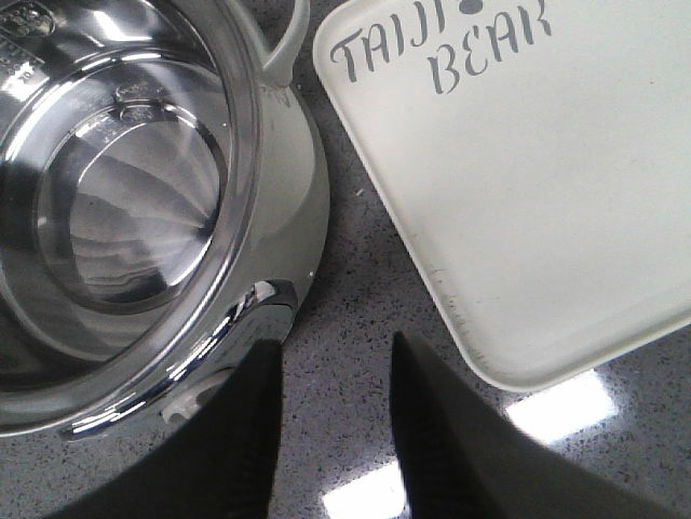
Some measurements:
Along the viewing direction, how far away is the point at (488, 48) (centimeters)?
33.9
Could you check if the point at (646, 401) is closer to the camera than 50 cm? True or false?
true
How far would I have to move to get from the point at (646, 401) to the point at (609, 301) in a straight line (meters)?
0.055
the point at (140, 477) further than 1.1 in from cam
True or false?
true
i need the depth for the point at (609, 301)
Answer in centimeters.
29.5
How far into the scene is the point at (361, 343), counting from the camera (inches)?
12.9
